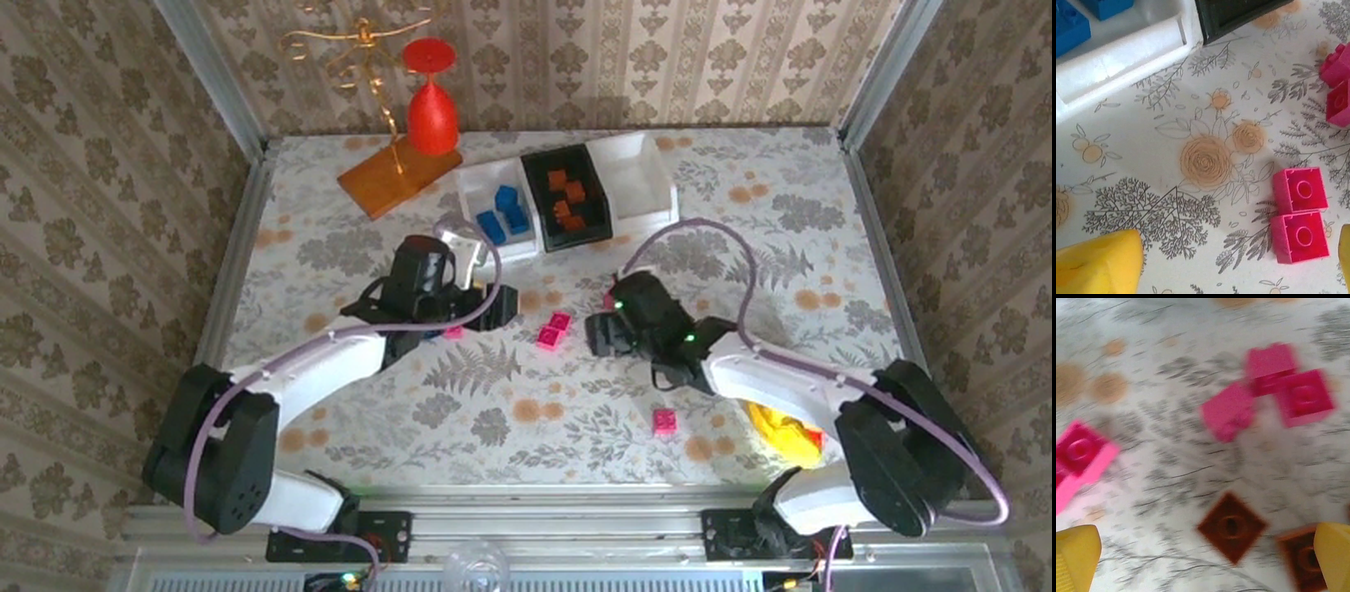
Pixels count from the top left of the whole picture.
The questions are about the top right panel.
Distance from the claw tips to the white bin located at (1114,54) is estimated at 13.8 centimeters.
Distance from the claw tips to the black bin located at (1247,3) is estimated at 20.4 centimeters.
